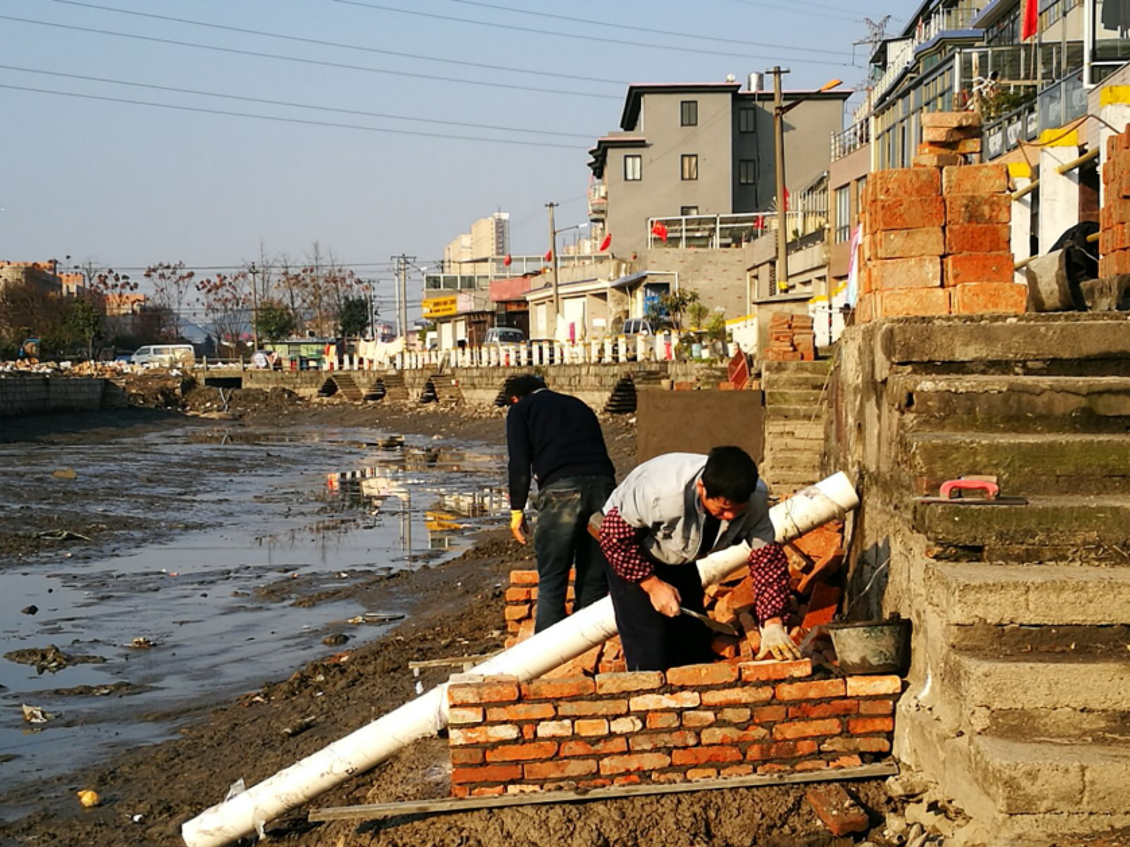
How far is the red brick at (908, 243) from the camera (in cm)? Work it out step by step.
Opposite edges: (862, 245), (944, 241)
Actual span ~ 40.3 cm
Span in pixels = sqrt((944 - 862)**2 + (245 - 241)**2) = 82 px
Focal length ~ 1220 px
Distance = focal length * actual span / span in pixels = 1220 * 40.3 / 82 = 599.6 cm
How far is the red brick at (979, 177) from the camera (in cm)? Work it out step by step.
Opposite edges: (942, 182), (1008, 177)
Actual span ~ 32.1 cm
Span in pixels = sqrt((1008 - 942)**2 + (182 - 177)**2) = 66 px
Distance = focal length * actual span / span in pixels = 1220 * 32.1 / 66 = 593.4 cm
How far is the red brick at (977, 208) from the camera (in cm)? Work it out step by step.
Opposite edges: (945, 210), (1010, 208)
Actual span ~ 31.7 cm
Span in pixels = sqrt((1010 - 945)**2 + (210 - 208)**2) = 65 px
Distance = focal length * actual span / span in pixels = 1220 * 31.7 / 65 = 595.0 cm
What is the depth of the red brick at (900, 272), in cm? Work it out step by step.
Opposite edges: (859, 277), (942, 270)
Actual span ~ 40.7 cm
Span in pixels = sqrt((942 - 859)**2 + (277 - 270)**2) = 83 px
Distance = focal length * actual span / span in pixels = 1220 * 40.7 / 83 = 598.2 cm
